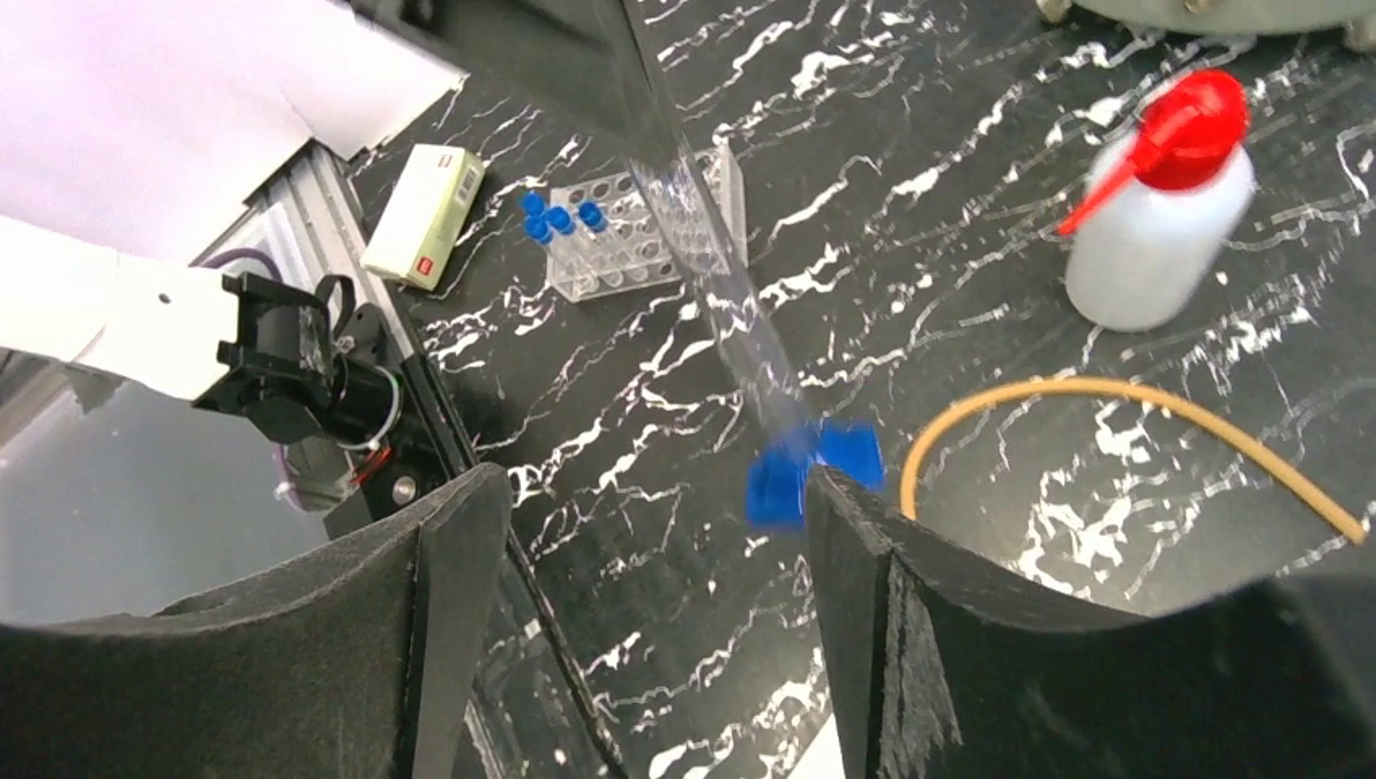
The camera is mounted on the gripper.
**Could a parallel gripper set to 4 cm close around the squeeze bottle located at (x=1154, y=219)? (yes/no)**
No.

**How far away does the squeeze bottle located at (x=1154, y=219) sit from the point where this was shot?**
282 mm.

